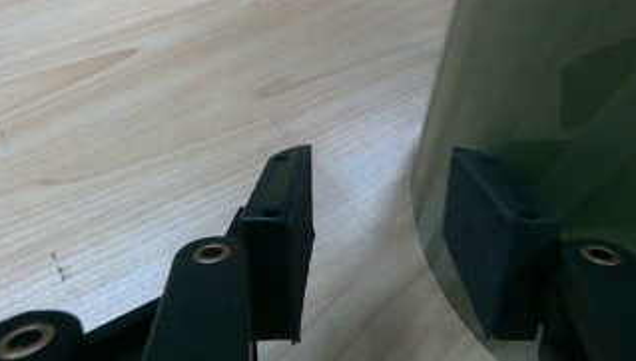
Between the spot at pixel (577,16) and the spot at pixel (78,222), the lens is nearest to the spot at pixel (577,16).
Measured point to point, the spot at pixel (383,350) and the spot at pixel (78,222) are 11.7 cm apart.
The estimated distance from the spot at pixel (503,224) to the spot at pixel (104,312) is 13.0 cm.
